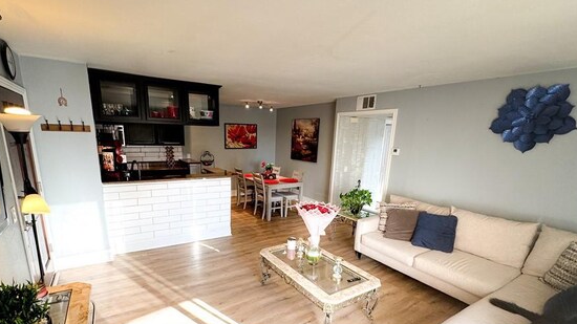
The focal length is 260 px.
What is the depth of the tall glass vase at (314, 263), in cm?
254.8
